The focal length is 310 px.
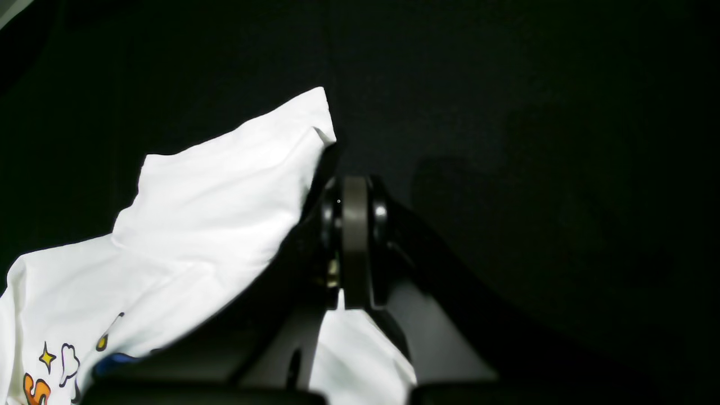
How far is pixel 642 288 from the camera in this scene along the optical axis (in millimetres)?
160

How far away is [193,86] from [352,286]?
0.877ft

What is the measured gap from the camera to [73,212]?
29.0 centimetres

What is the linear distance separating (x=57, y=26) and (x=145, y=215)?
0.994ft

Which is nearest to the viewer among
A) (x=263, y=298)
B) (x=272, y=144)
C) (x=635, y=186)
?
(x=263, y=298)

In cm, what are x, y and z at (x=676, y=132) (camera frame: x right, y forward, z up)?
(17.3, 16.6, 3.9)

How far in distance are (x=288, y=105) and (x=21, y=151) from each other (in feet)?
1.094

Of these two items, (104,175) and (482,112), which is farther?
(104,175)

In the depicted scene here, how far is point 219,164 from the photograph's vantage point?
0.241 metres

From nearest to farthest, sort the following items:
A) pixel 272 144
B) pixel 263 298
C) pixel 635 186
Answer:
pixel 263 298
pixel 635 186
pixel 272 144

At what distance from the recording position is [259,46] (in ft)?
0.857

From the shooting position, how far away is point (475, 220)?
0.192m

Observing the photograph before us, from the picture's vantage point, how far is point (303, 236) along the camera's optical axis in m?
0.082

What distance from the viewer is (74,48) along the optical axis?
335mm

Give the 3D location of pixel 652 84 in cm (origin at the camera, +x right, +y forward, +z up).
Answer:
(16.7, 17.4, 6.8)

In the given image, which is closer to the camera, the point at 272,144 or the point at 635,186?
the point at 635,186

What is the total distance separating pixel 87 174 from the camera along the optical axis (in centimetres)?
29.3

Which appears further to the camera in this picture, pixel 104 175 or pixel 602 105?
pixel 104 175

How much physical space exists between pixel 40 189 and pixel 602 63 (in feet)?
1.624

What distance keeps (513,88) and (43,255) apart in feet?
1.395

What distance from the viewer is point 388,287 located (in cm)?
8.6

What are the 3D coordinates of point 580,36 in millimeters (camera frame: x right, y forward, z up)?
(138, 192, 105)

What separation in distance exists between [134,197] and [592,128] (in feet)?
1.145
